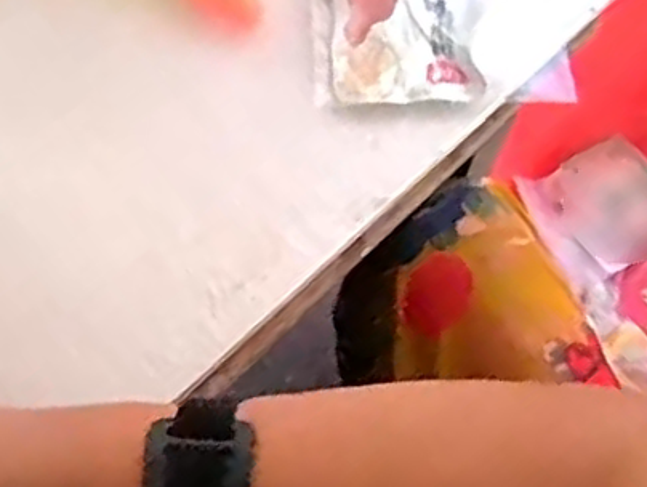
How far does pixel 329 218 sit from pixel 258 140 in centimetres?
5.8

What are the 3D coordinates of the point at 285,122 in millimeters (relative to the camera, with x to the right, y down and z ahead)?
(-20, -63, 511)

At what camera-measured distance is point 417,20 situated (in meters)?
0.53

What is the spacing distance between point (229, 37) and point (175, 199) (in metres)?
0.10

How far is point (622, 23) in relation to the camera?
1.06 metres

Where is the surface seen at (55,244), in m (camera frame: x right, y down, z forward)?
(-0.130, 0.000, 0.476)

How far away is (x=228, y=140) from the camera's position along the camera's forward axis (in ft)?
1.66

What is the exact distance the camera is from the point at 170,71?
20.41 inches

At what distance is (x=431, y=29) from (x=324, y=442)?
272 mm

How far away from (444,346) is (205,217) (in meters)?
0.14

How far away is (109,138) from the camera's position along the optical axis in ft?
1.64

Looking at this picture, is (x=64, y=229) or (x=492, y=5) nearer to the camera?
(x=64, y=229)

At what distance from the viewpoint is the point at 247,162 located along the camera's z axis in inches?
19.70

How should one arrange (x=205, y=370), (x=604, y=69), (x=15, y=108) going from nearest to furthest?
(x=205, y=370) → (x=15, y=108) → (x=604, y=69)

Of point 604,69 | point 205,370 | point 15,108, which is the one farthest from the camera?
point 604,69

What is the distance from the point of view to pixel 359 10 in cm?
53.6

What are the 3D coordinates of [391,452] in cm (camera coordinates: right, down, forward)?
(2.3, 7.0, 33.5)

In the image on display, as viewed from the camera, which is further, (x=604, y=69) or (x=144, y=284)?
(x=604, y=69)

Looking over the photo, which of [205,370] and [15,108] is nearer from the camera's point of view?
[205,370]

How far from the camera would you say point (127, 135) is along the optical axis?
0.50 m

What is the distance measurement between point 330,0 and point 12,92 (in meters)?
0.18

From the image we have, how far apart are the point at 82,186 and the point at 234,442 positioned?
0.656 ft

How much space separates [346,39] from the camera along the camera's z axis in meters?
0.53
